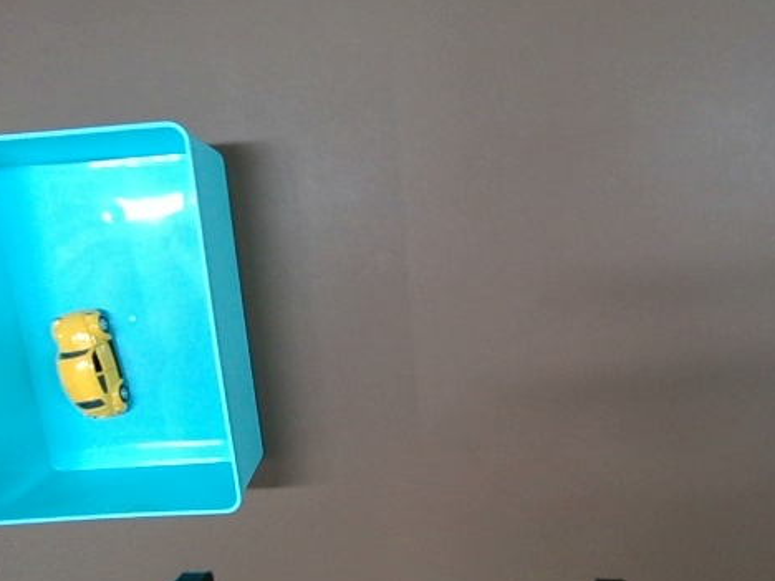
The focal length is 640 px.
### How much does the yellow beetle car at (88, 363) measure along its longest side?
10.2 cm

### Now find how far the turquoise bin at (234, 333) is from the yellow beetle car at (88, 363).
14.9 cm

